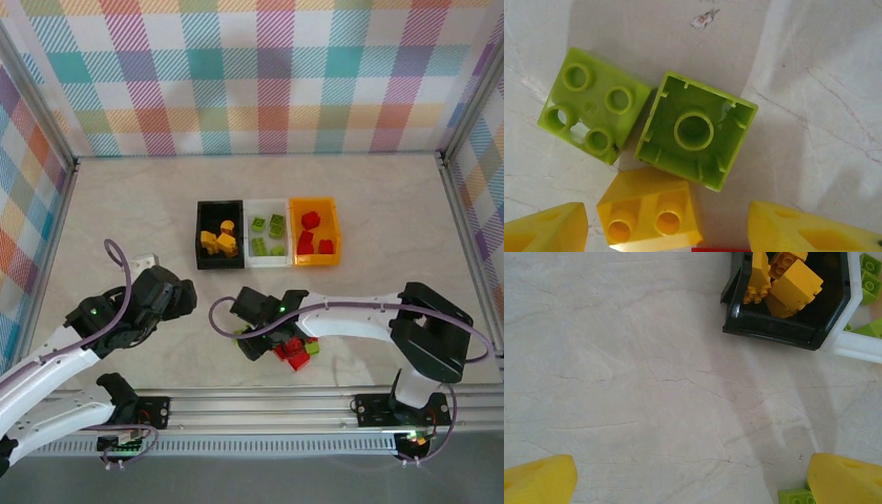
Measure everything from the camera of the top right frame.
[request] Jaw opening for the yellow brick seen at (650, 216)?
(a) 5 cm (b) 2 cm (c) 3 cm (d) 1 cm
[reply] c
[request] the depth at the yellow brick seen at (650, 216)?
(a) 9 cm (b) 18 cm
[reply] a
